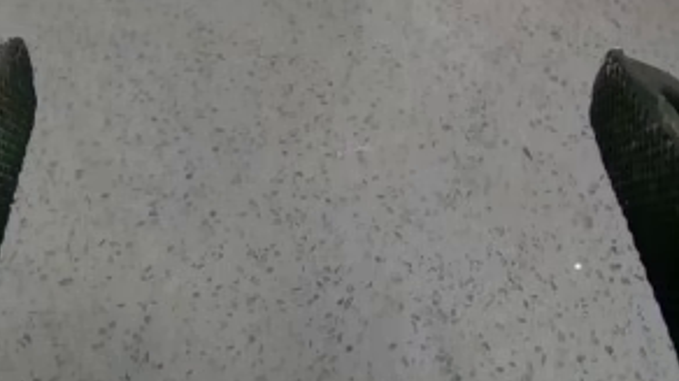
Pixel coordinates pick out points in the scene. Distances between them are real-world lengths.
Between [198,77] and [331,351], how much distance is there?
6.27 inches

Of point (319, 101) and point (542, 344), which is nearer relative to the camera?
point (542, 344)

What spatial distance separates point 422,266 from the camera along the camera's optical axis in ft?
1.040

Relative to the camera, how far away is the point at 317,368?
0.286 meters

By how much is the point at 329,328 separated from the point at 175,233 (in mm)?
76

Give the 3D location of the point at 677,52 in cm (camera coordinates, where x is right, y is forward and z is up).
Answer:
(17.7, 41.3, 7.4)

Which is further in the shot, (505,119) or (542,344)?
(505,119)

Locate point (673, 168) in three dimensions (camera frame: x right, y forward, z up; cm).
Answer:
(4.3, 10.5, 0.3)

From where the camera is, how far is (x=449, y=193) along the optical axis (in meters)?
0.342

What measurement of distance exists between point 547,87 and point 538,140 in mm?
39

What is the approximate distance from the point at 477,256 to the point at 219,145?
12.4cm

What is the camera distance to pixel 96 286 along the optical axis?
297 millimetres

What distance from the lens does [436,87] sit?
384 mm

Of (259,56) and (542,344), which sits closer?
(542,344)

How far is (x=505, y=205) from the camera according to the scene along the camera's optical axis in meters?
0.340

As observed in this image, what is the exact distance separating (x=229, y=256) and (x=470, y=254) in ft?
0.326

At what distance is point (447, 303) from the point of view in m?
0.308

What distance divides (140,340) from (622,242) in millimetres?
201

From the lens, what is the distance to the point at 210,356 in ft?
0.932

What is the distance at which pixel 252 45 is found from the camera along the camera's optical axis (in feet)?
1.290

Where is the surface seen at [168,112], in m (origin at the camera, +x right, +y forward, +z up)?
(-0.084, 0.359, 0.038)
